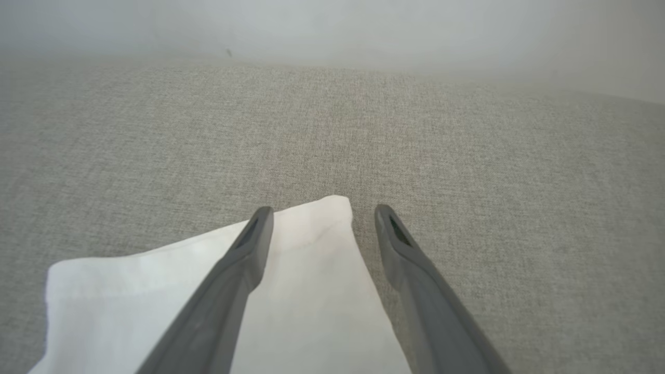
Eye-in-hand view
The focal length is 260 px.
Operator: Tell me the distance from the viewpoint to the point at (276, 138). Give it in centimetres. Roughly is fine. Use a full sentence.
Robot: The point at (276, 138) sits 13 centimetres from the camera.
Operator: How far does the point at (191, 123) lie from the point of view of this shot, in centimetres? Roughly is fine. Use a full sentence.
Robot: The point at (191, 123) appears at a camera distance of 14 centimetres.
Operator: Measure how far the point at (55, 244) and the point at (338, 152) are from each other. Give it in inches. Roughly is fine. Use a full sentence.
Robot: The point at (338, 152) lies at a distance from the point at (55, 244) of about 5 inches.
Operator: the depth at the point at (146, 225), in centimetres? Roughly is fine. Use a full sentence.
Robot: The point at (146, 225) sits 11 centimetres from the camera.
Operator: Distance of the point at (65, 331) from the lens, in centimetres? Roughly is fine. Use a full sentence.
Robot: The depth of the point at (65, 331) is 9 centimetres.
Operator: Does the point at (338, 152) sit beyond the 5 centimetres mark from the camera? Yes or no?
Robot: Yes.
